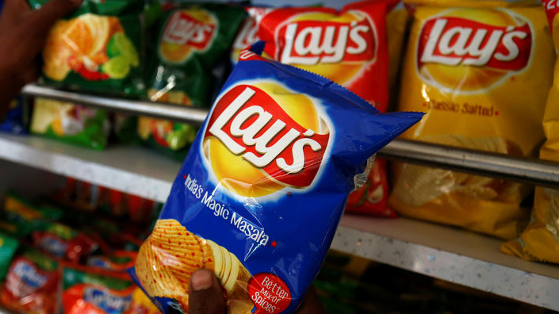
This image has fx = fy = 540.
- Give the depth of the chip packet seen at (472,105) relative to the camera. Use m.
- Looks like 0.532 m.
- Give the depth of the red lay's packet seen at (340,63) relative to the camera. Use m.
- Looks like 0.549 m.
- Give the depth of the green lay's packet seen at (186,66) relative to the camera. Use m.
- Looks like 0.725 m.
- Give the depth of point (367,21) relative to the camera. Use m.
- Looks like 0.559 m.
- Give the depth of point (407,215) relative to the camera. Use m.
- Looks like 0.567 m.
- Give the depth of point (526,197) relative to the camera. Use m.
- Looks like 0.538 m.
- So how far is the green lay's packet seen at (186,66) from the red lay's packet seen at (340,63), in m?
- That's roughly 0.252 m.
